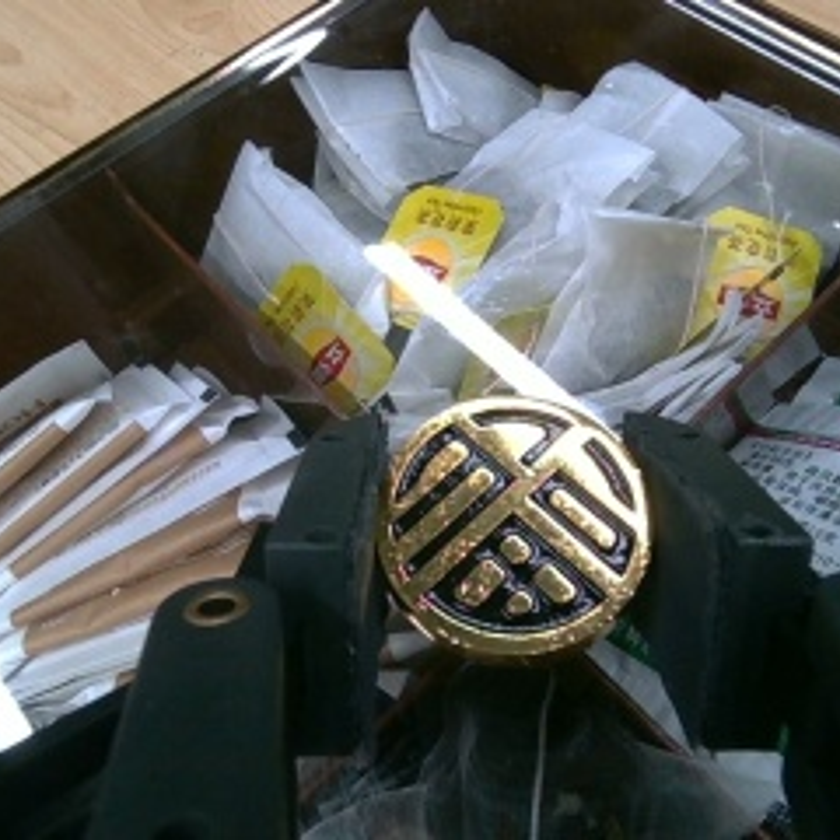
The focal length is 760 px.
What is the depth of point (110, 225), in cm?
16.6
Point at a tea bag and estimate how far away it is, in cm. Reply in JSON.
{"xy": [474, 92], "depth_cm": 18.6}
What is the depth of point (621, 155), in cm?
15.5
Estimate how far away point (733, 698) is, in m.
0.074
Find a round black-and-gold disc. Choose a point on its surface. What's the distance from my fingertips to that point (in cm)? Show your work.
Where the fingertips would meet: pixel (499, 464), depth ≈ 11.2 cm
Round black-and-gold disc: pixel (516, 551), depth ≈ 8.7 cm
Ahead = object depth - fingertip depth = 8.7 - 11.2 = -2.5 cm
Right of the fingertips ≈ 0.0 cm
Down from the fingertips ≈ 0.9 cm
Distance = √(ahead² + right² + down²) = √((-2.5)² + 0.0² + 0.9²) = 2.7 cm
